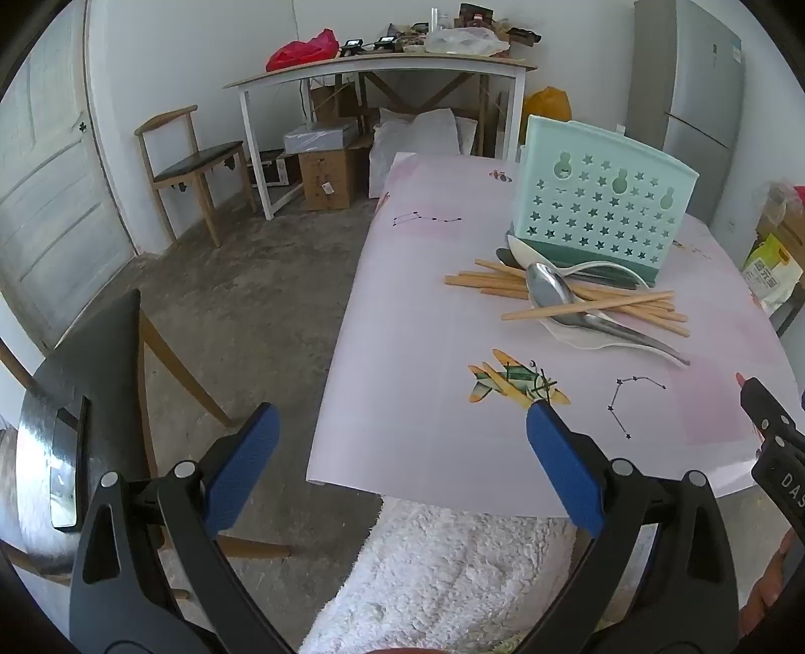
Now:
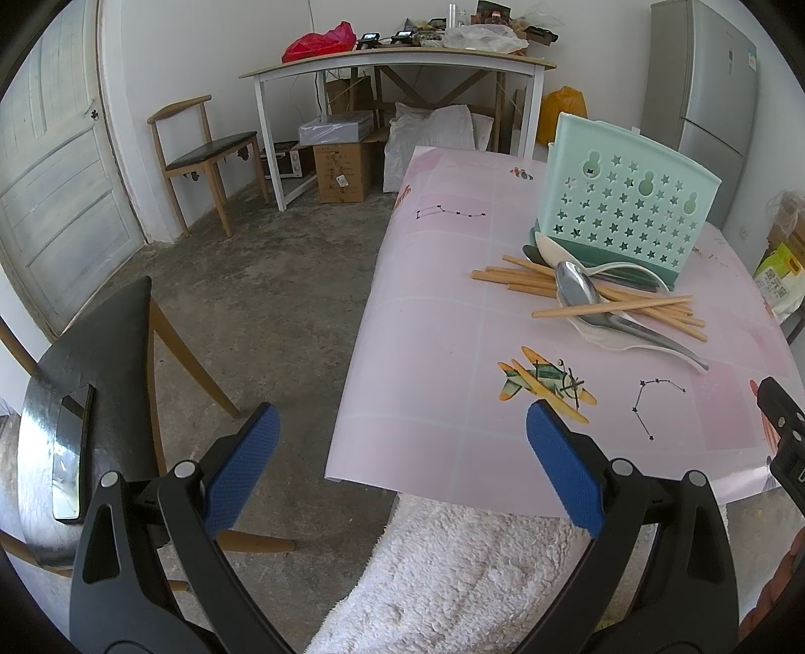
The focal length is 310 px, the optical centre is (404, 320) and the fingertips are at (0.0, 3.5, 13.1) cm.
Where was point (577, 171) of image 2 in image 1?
[548, 173]
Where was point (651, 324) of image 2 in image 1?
[628, 322]
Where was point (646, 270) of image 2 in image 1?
[623, 268]
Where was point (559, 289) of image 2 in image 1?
[530, 291]
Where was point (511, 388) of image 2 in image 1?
[481, 390]
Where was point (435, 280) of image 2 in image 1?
[408, 286]
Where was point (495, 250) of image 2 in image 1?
[470, 254]
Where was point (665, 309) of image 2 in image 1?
[644, 305]
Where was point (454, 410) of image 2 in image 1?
[425, 413]
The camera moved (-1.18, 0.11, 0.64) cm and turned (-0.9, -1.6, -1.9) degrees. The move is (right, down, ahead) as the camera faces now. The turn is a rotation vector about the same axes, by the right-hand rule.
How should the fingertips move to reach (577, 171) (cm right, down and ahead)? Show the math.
Same point in image 1: (548, 173)
Lens distortion: too large to triangulate
Depth by eye ~ 20.3 cm
Right of the camera ~ 14.2 cm
Down from the camera ~ -12.1 cm
From the fingertips = (right, down, depth) - fingertips = (14.2, -12.1, 20.3) - (0.0, 3.5, 13.1) = (14.2, -15.6, 7.2) cm
Is that point where the fingertips would close? no
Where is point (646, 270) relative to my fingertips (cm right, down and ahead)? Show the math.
Same point in image 1: (623, 268)
Lens distortion: too large to triangulate
Depth by eye ~ 22.9 cm
Right of the camera ~ 23.5 cm
Down from the camera ~ -4.8 cm
From the fingertips = (right, down, depth) - fingertips = (23.5, -4.8, 22.9) - (0.0, 3.5, 13.1) = (23.5, -8.3, 9.8) cm
Is that point where the fingertips would close? no
